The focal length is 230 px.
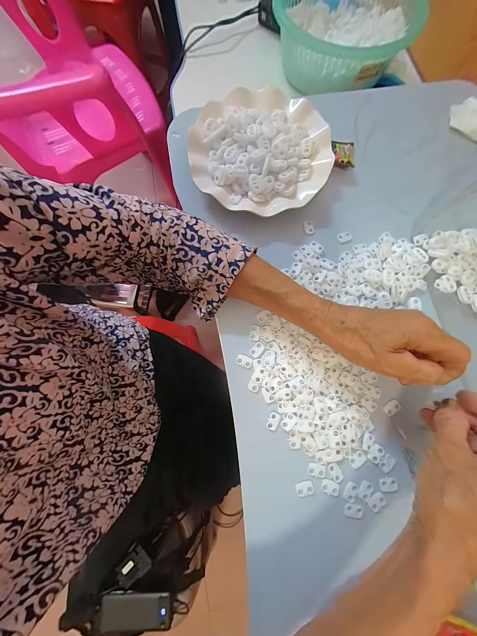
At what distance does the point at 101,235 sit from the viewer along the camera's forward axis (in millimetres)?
205

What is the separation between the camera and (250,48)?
529 mm

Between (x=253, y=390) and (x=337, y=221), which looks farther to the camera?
(x=337, y=221)

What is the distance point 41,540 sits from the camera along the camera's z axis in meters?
0.204

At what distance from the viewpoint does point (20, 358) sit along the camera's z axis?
0.610ft

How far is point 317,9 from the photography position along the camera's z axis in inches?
17.34

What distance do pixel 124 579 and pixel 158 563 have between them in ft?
0.241

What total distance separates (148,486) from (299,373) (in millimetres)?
318

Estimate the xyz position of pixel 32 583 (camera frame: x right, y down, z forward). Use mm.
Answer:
(-152, 195, 172)

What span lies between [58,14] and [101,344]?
1.186 meters

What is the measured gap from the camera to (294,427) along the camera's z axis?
252 millimetres

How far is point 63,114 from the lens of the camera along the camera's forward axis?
60.1cm

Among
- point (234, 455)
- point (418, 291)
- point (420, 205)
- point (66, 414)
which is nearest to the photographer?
point (66, 414)

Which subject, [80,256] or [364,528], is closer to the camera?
[80,256]

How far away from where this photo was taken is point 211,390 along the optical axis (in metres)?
0.457

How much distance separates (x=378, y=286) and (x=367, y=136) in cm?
22.5

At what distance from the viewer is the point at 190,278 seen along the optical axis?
0.820 feet

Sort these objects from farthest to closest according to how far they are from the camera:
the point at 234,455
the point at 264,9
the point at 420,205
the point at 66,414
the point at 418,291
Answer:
the point at 264,9 → the point at 234,455 → the point at 420,205 → the point at 418,291 → the point at 66,414

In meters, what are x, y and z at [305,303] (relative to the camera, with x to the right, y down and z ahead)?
(0.064, -0.014, 0.225)

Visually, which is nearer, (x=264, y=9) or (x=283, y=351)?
(x=283, y=351)

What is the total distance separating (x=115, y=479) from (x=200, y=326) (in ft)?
2.520

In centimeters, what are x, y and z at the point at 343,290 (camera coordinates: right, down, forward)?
(13.1, -3.5, 29.1)

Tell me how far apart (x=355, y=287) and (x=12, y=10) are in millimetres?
1263
